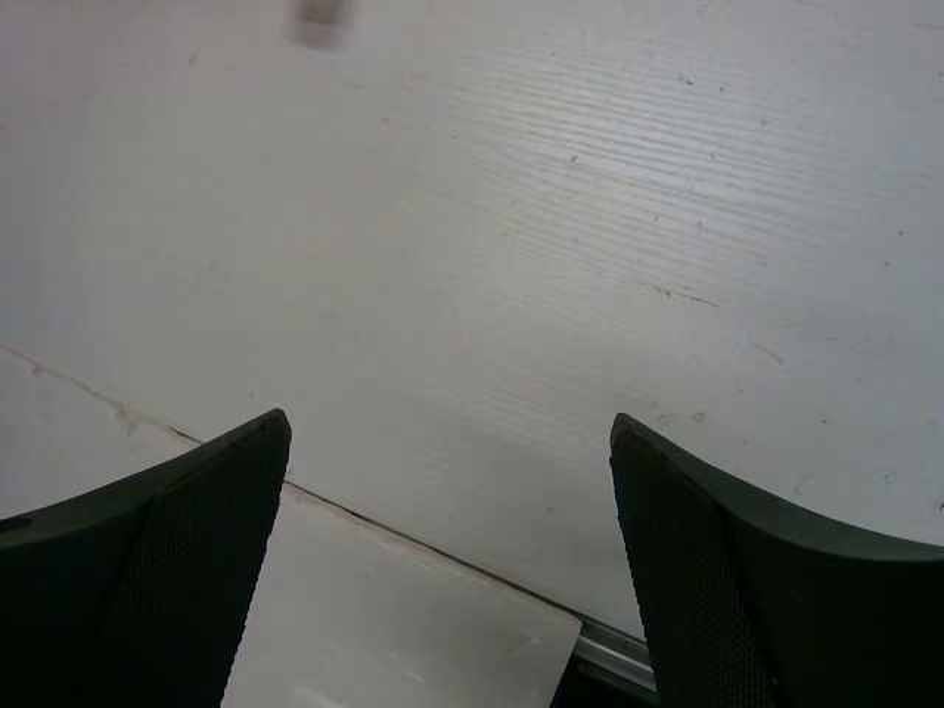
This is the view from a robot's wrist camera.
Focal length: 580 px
distance from fingertips to the metal rail @ 612,649 (inches)?
Answer:
7.2
